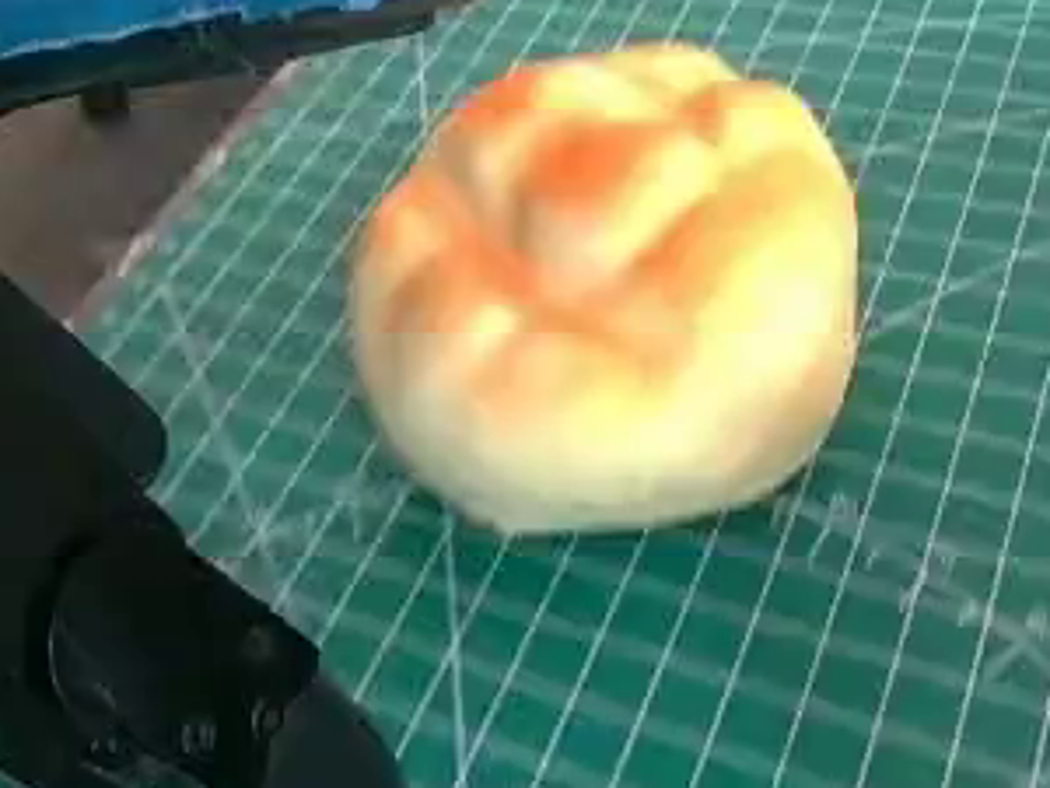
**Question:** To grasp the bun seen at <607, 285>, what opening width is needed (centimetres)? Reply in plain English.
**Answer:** Edge to edge, the bun seen at <607, 285> spans 7.5 centimeters.

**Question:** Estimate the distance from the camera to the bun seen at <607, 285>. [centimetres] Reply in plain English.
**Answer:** From the viewpoint of this photo, the bun seen at <607, 285> is 18.6 centimeters away.

